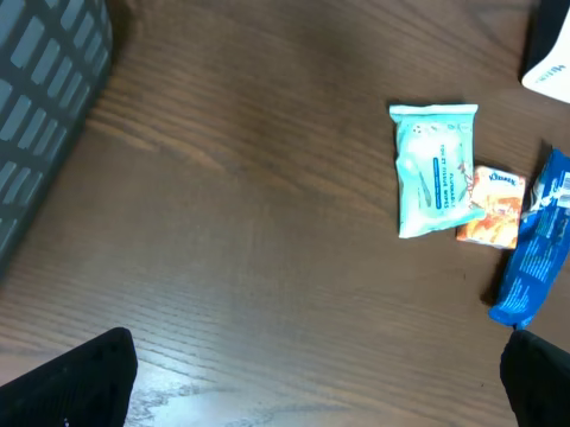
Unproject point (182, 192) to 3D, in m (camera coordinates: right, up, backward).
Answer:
(-0.089, 0.018, -0.348)

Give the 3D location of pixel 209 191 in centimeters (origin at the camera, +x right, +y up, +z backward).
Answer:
(-6.6, 2.0, -35.1)

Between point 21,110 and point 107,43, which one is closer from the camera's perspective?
point 21,110

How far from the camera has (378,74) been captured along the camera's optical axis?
15.07 inches

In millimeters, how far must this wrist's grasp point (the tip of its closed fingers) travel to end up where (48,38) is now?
234

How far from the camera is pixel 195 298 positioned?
343 millimetres

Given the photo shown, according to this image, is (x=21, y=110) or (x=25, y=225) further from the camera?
(x=25, y=225)

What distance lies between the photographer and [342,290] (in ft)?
1.188

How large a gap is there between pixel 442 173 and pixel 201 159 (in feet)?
0.736

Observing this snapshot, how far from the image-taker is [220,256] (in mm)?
349

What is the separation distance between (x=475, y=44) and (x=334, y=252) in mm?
276

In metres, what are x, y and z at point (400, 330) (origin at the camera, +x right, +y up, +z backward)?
(0.113, -0.114, -0.366)

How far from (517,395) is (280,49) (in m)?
0.353

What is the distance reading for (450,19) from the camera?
0.399m

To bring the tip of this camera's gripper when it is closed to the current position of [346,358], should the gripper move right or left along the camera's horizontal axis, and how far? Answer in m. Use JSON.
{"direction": "right", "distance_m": 0.051}

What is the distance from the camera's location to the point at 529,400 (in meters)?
0.080

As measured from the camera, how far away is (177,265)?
0.343 metres

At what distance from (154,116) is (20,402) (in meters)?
0.314

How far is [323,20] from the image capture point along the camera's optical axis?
14.90 inches

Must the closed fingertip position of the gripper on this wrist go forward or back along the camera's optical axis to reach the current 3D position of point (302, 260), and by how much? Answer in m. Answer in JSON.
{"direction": "forward", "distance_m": 0.264}

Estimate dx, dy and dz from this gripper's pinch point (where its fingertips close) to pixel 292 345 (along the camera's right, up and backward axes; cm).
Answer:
(0.1, -8.7, -25.6)

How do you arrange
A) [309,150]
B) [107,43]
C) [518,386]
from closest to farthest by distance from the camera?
[518,386], [107,43], [309,150]

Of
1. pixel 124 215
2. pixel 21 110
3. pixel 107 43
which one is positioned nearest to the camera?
pixel 21 110

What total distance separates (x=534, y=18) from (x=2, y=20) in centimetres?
49.4

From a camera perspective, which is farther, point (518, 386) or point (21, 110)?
point (21, 110)

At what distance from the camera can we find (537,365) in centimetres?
7.7

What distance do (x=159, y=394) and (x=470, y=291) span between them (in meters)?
0.308
